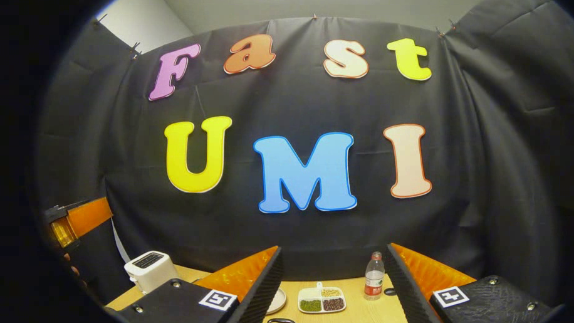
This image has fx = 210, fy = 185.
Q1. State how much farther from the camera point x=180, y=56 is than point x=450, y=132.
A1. About 8.1 in.

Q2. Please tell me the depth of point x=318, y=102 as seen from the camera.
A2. About 28.2 in.

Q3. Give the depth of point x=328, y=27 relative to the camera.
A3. About 29.7 in.

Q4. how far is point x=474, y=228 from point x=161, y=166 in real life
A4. About 53.6 in.

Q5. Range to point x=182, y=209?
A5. About 28.9 in.

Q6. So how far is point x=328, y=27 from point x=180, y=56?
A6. About 30.6 in.

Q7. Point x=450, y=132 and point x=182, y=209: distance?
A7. About 46.2 in.

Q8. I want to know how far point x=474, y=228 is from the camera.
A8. About 20.2 in.

